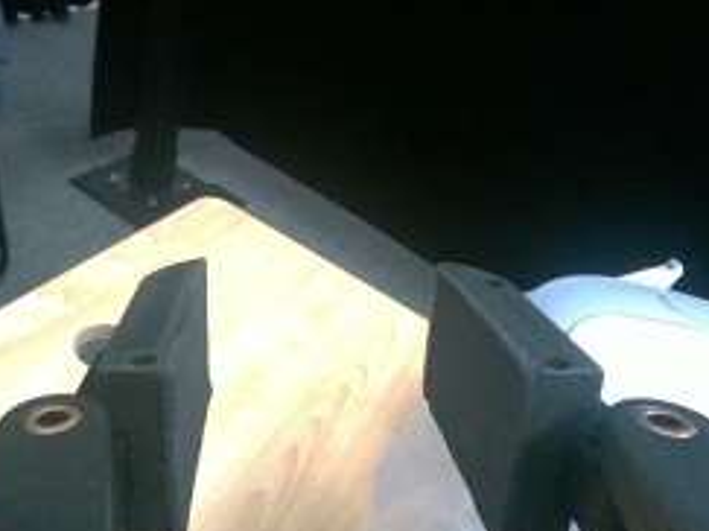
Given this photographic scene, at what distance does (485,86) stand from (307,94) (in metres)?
0.497

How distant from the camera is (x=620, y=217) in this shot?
145.2 centimetres

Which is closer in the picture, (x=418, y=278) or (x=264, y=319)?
(x=264, y=319)

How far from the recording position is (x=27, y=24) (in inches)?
94.64

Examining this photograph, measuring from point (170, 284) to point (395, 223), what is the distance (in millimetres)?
1681

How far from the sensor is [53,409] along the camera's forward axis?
66 millimetres

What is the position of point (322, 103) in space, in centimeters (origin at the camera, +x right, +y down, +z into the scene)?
(-9.3, -43.9, 174.8)

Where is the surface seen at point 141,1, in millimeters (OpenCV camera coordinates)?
(-498, -618, 1449)

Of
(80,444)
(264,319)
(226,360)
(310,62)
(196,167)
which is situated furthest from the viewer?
(196,167)

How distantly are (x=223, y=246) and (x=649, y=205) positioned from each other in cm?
107.8

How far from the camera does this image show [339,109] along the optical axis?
5.664 feet

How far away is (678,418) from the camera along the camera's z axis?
7.4 cm

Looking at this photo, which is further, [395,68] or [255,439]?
[395,68]

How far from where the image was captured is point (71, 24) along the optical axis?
2.526 metres

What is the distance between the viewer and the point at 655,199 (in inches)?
55.28

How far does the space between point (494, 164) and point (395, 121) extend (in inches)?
10.86

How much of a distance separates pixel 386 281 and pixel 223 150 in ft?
2.317

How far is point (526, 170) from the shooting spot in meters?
1.521

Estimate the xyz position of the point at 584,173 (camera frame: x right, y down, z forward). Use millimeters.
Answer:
(488, -196, 1458)

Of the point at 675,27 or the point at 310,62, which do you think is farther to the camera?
the point at 310,62

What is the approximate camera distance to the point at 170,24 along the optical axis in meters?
1.455

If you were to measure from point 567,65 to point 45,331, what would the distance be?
1240 millimetres

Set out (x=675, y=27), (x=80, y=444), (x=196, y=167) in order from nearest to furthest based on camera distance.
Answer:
(x=80, y=444) → (x=675, y=27) → (x=196, y=167)
